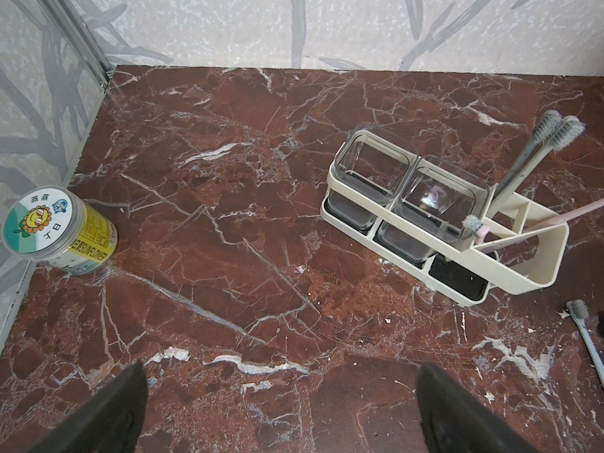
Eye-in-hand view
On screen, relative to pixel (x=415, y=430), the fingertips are higher.
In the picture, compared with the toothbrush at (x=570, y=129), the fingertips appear lower.
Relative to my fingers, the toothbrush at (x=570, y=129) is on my right.
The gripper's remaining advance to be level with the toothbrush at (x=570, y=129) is 155 millimeters.
